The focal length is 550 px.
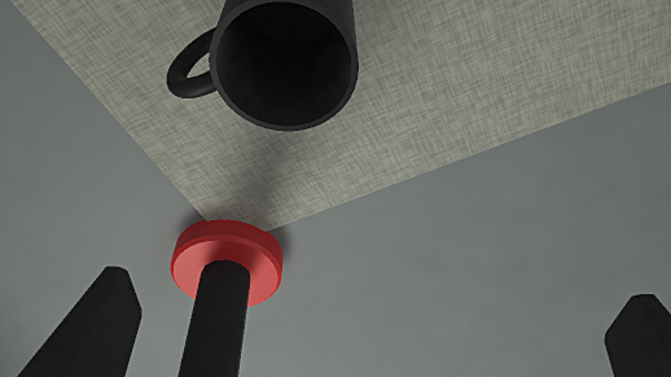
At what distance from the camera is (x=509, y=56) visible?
342mm

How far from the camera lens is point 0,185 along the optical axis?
40.7cm

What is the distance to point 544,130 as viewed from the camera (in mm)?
381

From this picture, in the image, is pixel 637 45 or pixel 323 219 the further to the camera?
pixel 323 219

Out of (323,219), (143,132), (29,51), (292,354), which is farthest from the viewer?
(292,354)

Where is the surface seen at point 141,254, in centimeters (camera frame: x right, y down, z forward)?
(-16.2, 5.6, 45.6)

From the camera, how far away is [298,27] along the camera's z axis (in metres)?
0.325

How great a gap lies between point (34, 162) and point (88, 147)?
0.045 meters

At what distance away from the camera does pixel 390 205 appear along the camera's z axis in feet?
1.393

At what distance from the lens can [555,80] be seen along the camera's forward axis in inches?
13.93

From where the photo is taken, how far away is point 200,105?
1.188 feet

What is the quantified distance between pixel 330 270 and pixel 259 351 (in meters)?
0.143

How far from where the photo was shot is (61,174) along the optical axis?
1.314 ft

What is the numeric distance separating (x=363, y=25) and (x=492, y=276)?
263mm

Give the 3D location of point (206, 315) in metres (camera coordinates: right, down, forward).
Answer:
(-0.092, 0.091, 0.387)

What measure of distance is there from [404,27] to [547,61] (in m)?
0.094

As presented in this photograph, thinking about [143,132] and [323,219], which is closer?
[143,132]
